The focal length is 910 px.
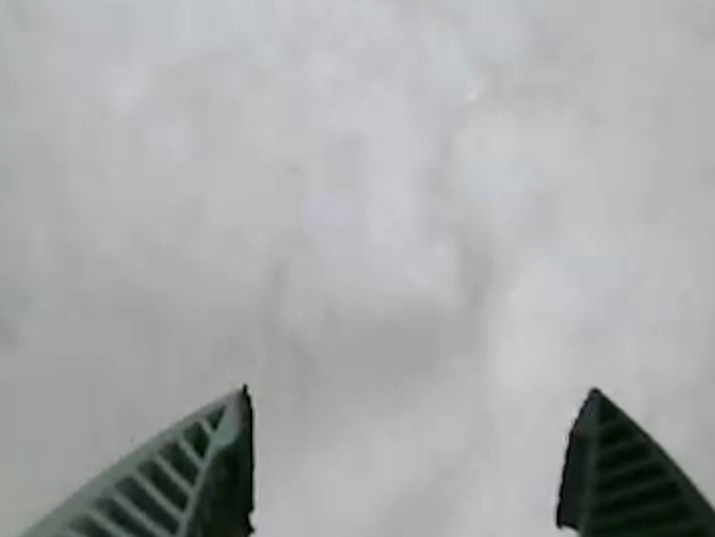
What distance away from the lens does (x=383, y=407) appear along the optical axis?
0.14 m

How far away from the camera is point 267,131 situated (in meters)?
0.14

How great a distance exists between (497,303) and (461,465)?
1.01 inches

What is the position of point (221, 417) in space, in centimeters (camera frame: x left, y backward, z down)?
(1.8, -12.0, 2.0)

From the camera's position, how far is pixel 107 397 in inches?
5.72

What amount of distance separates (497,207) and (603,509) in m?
0.05

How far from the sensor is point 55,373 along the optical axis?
0.15 metres

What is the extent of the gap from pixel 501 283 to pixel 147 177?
2.25 inches

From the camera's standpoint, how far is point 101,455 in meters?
0.15

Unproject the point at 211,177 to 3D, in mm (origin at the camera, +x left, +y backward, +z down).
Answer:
(23, -140, -14)

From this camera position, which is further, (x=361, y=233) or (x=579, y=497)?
(x=361, y=233)

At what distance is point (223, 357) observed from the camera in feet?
0.47

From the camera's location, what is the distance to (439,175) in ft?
0.46

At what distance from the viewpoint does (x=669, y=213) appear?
0.14 metres

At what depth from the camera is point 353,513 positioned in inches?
5.66

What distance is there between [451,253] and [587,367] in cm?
2.6

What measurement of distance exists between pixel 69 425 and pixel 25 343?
0.01 metres

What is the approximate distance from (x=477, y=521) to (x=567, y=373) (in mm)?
27

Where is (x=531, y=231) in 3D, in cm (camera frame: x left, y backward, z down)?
(-2.6, -13.9, -0.6)

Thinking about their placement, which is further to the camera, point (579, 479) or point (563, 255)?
point (563, 255)
